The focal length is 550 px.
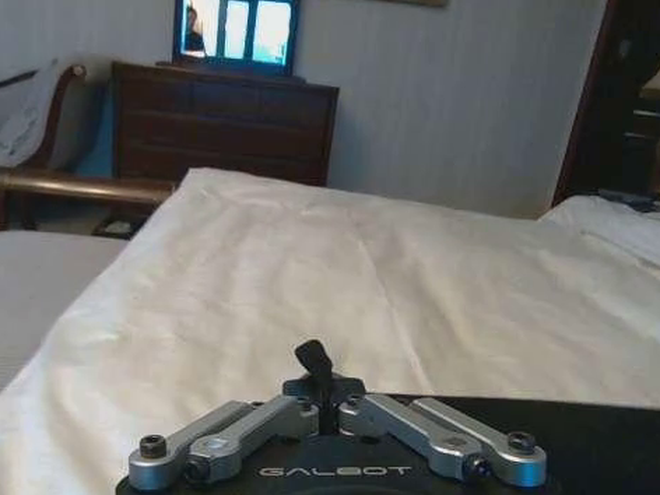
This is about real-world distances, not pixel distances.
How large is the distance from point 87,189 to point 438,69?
8.233ft

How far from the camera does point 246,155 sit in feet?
9.56

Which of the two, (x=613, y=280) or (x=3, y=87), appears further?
(x=3, y=87)

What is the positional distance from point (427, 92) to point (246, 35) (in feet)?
3.71

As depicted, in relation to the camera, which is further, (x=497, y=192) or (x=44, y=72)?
(x=497, y=192)

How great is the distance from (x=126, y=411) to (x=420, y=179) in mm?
3264

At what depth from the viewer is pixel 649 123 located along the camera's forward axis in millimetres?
3378

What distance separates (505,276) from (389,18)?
8.767 feet

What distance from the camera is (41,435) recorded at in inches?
16.17

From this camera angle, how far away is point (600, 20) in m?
3.42

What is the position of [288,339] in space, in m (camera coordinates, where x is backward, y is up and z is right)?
(-0.632, -0.106, -0.048)

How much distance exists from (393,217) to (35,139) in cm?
202.8

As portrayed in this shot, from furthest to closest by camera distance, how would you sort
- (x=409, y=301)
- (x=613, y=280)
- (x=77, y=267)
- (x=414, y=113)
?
1. (x=414, y=113)
2. (x=77, y=267)
3. (x=613, y=280)
4. (x=409, y=301)

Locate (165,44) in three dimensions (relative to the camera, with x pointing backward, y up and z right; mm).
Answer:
(-3129, 1169, -943)

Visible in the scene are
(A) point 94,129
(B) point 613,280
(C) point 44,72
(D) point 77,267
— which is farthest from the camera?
(A) point 94,129

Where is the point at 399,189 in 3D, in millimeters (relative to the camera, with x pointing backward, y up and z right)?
(-3575, 368, 437)

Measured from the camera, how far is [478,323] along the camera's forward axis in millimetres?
763

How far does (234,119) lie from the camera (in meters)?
2.85

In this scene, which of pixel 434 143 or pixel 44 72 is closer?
pixel 44 72

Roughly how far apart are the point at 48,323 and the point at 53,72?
1991 mm

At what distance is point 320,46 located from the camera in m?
3.26

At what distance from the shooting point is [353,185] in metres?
3.52

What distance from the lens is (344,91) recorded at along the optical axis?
3350 mm
